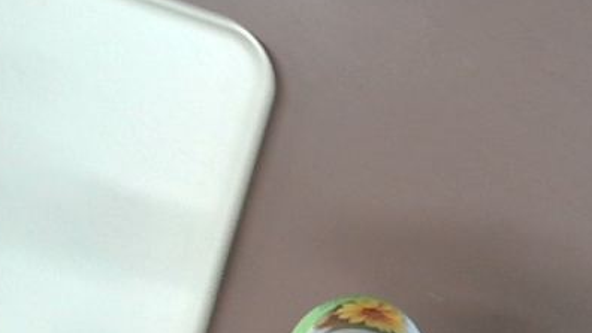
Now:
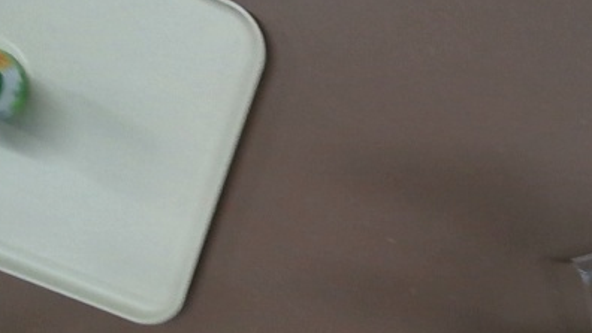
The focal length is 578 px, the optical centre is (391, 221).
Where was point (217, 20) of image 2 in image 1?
[215, 48]
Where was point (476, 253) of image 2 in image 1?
[540, 303]
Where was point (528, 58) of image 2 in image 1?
[584, 66]
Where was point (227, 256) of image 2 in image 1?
[239, 330]
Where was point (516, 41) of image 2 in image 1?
[569, 46]
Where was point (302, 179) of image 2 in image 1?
[325, 230]
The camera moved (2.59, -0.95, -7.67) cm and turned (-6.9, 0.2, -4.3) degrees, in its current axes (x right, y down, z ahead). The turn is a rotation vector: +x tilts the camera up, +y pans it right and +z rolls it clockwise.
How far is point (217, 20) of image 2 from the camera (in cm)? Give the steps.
In image 1: (215, 48)
Lens distortion: small
Corrected for the turn = (215, 48) rotated by (6.9, -0.2, 4.3) degrees = (221, -45)
Parallax in y = -45 − 20 = -65 px
Pixels from centre = -45 − 221 = -266 px
Depth = (focal length × move down − pixels from centre × move ahead) ÷ parallax = (578 × (-0.95) − (-266) × (-7.67)) ÷ (-65) = (-549.1 − 2040.22) ÷ (-65) = -2589.32 ÷ (-65) = 39.8 cm
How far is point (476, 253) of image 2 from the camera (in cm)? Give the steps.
In image 1: (540, 303)
Lens distortion: small
Corrected for the turn = (540, 303) rotated by (6.9, -0.2, 4.3) degrees = (532, 244)
Parallax in x = 532 − 476 = 56 px
Pixels from centre = 532 − 391 = 141 px
Depth = (focal length × move right − pixels from centre × move ahead) ÷ parallax = (578 × 2.59 − 141 × (-7.67)) ÷ 56 = (1497.02 − (-1081.47)) ÷ 56 = 2578.49 ÷ 56 = 46.0 cm
